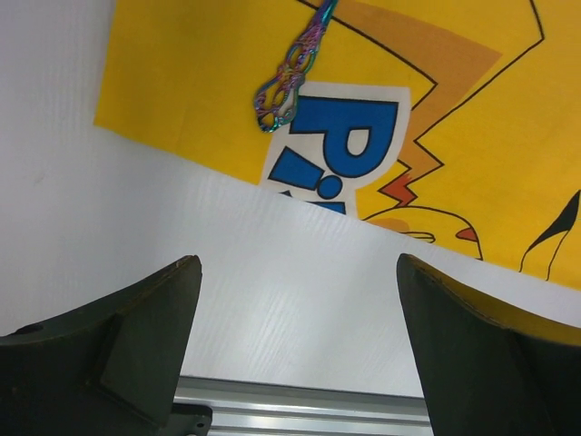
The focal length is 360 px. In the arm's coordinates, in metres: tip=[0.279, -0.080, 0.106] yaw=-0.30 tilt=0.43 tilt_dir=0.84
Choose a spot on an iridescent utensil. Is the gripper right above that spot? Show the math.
Iridescent utensil: at (275, 111)
Where the gripper would land: (272, 183)
Offset right in the image ≈ 0.004 m
Offset up in the image ≈ 0.046 m
Image right, in the arm's axes = (cos(yaw), sin(yaw)) = (cos(-0.30), sin(-0.30)) = (0.955, -0.296)
Image up, in the arm's axes = (-sin(yaw), cos(yaw)) = (0.296, 0.955)
Move = offset right × image right + offset up × image up = 0.004 × (0.955, -0.296) + 0.046 × (0.296, 0.955) = (0.017, 0.043) m
Goal = tip + move = (0.279, -0.080) + (0.017, 0.043) = (0.296, -0.037) m
Length of the move = √(0.017² + 0.043²) = 0.046 m
Lined up (within 0.02 m)? 0.046 ≥ 0.02, so no
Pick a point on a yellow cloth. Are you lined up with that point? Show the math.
Yellow cloth: at (483, 182)
Where the gripper would land: (272, 183)
Offset right in the image ≈ 0.152 m
Offset up in the image ≈ -0.010 m
Image right, in the arm's axes = (cos(yaw), sin(yaw)) = (cos(-0.30), sin(-0.30)) = (0.955, -0.296)
Image up, in the arm's axes = (-sin(yaw), cos(yaw)) = (0.296, 0.955)
Move = offset right × image right + offset up × image up = 0.152 × (0.955, -0.296) + (-0.010) × (0.296, 0.955) = (0.142, -0.055) m
Goal = tip + move = (0.279, -0.080) + (0.142, -0.055) = (0.421, -0.135) m
Length of the move = √(0.142² + (-0.055)²) = 0.152 m
Lined up (within 0.02 m)? 0.152 ≥ 0.02, so no
